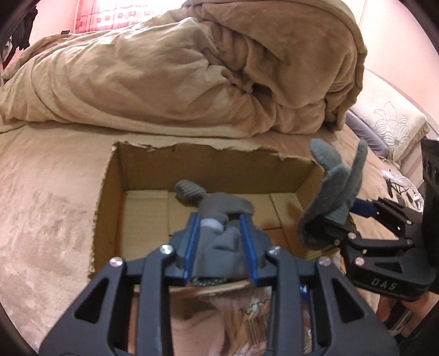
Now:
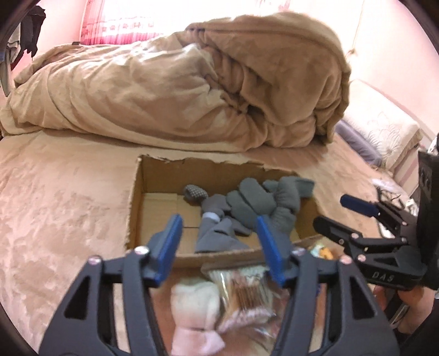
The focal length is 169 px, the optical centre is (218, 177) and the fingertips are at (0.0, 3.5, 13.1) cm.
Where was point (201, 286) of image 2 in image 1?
[200, 320]
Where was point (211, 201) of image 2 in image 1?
[211, 203]
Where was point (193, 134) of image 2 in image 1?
[189, 117]
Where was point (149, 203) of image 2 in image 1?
[131, 203]
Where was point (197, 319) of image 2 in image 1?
out of view
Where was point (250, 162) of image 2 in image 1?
[262, 149]
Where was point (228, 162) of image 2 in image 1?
[233, 149]
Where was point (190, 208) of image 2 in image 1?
[184, 209]
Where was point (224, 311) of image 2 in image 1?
[230, 346]
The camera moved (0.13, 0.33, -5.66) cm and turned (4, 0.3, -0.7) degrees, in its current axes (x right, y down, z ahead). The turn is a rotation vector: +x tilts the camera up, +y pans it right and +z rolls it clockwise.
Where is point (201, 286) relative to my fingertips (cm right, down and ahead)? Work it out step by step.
Same point in image 1: (200, 320)
Lens distortion: too large to triangulate
Depth by eye ≈ 13.7 cm
Right of the camera ≈ -1.6 cm
Down from the camera ≈ 10.6 cm
From the fingertips = (right, down, depth) − fingertips = (-1.6, 10.6, 13.7) − (0.0, 3.5, 13.1) = (-1.6, 7.1, 0.6) cm
Between the fingers? no
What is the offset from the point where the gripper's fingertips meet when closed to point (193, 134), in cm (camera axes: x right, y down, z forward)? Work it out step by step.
Same point in image 1: (189, 117)
Lens distortion: small
Without the rotation = (189, 117) rotated by (-4, -0.3, 0.7) degrees = (189, 130)
Disparity in x = 189 − 193 = -4 px, too small to triangulate
Depth by eye ≈ 34.2 cm
Right of the camera ≈ -5.2 cm
Down from the camera ≈ -8.9 cm
From the fingertips = (right, down, depth) − fingertips = (-5.2, -8.9, 34.2) − (0.0, 3.5, 13.1) = (-5.2, -12.4, 21.1) cm
Between the fingers? no
